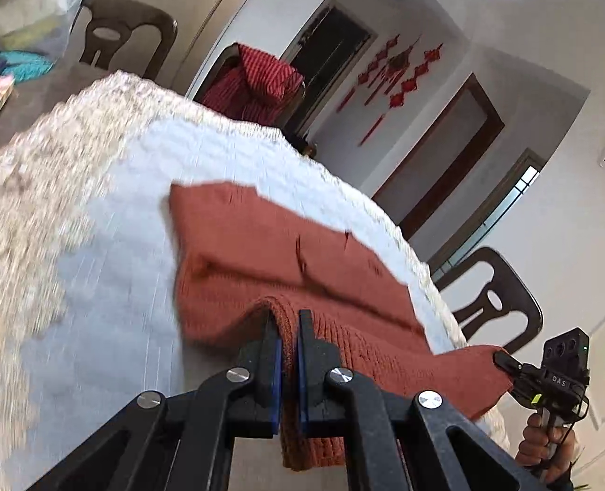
(1) Work out how far the red checked garment located at x=258, y=84 is from the camera's viewpoint. Use a full sentence.
Solution: Along the camera's viewing axis, the red checked garment located at x=258, y=84 is 941 mm out.
(2) Give me the depth of the surface at x=439, y=255. Use a full sentence.
Solution: Measured from the camera, the surface at x=439, y=255 is 2884 mm away.
(3) What distance separates the rust-red knitted sweater located at x=272, y=257 from the camera? Use a full sentence.
Solution: The distance from the camera to the rust-red knitted sweater located at x=272, y=257 is 287 mm.
(4) How far away does the surface at x=385, y=413 sit from the point where this was shot? Use a full sentence.
Solution: Along the camera's viewing axis, the surface at x=385, y=413 is 65 mm out.
(5) What's the camera depth reading for the surface at x=445, y=328? Use a full sentence.
Solution: The surface at x=445, y=328 appears at a camera distance of 493 mm.
(6) Compute the norm of the vector from the red checked garment located at x=258, y=84 to the surface at x=132, y=21. Use a full sentence.
Solution: The actual distance between the red checked garment located at x=258, y=84 and the surface at x=132, y=21 is close to 533 mm.
(7) Which is more close to camera, the surface at x=132, y=21 or the surface at x=192, y=139? Use a full sentence.
Solution: Checking the surface at x=132, y=21 against the surface at x=192, y=139, the one with less depth is the surface at x=192, y=139.
